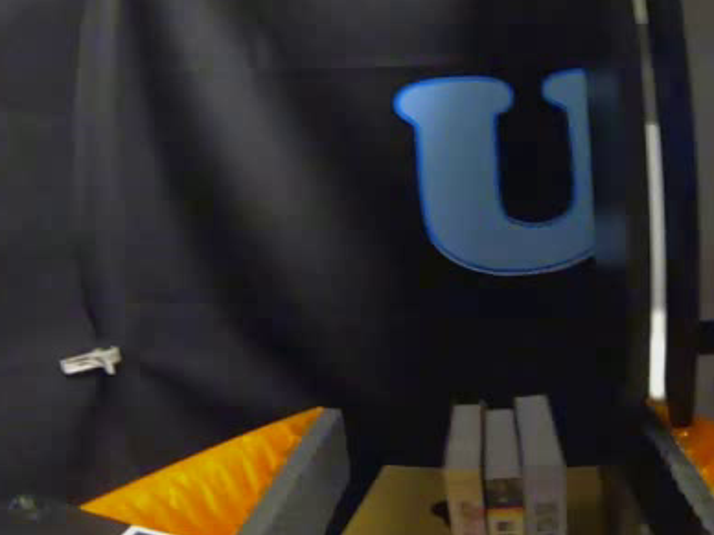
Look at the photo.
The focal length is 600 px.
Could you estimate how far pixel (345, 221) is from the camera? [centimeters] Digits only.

86.9

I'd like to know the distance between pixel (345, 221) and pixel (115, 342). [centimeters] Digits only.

42.4

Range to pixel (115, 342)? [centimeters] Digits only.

86.7

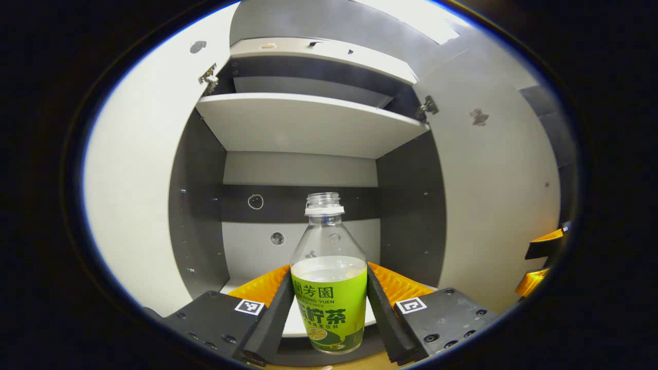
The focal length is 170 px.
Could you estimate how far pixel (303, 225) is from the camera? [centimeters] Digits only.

44.6

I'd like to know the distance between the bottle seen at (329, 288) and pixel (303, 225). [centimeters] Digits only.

36.4

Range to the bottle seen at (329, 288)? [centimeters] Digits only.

9.2

